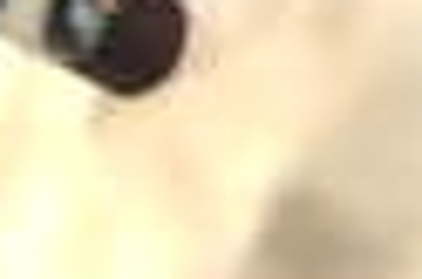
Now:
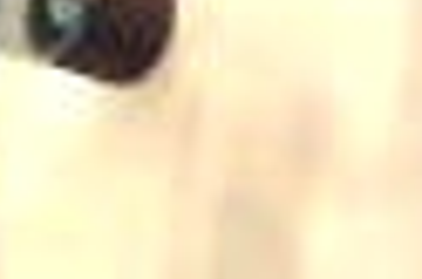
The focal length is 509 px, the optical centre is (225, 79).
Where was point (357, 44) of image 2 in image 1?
[348, 109]
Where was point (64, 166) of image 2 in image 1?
[49, 161]
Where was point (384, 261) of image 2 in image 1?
out of view
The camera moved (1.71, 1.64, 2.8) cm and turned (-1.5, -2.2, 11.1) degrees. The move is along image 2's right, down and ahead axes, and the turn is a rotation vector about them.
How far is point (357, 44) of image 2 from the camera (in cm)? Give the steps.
Match in image 1: (348, 109)
Lens distortion: small
Corrected for the turn = (348, 109) rotated by (1.5, 2.2, -11.1) degrees = (371, 70)
Disparity in y = 70 - 44 = 26 px
Pixels from centre = 70 - 79 = -9 px
Depth = (focal length * move down - pixels from centre * move ahead) / disparity = (509 * 1.64 - (-9) * 2.8) / 26 = (834.76 - (-25.2)) / 26 = 859.96 / 26 = 33.1 cm
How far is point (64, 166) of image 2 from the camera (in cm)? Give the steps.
Match in image 1: (49, 161)
Lens distortion: too large to triangulate
Depth by eye ≈ 51.7 cm
